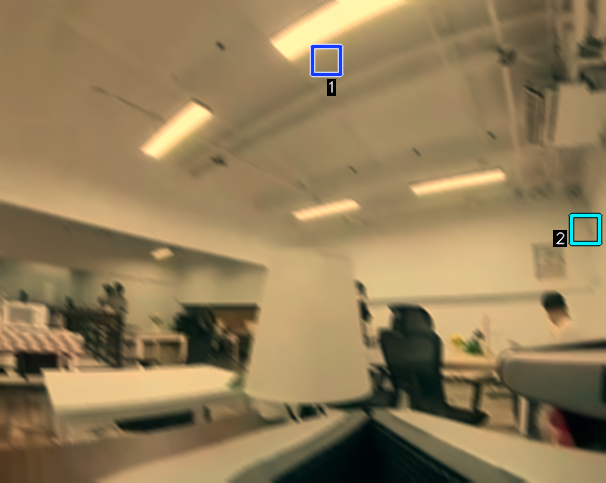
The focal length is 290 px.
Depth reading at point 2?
Measured from the camera, point 2 is 10.2 feet away.
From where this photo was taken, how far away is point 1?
Point 1 sits 8.8 feet from the camera.
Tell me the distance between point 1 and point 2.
Going straight from point 1 to point 2 covers 14.1 feet.
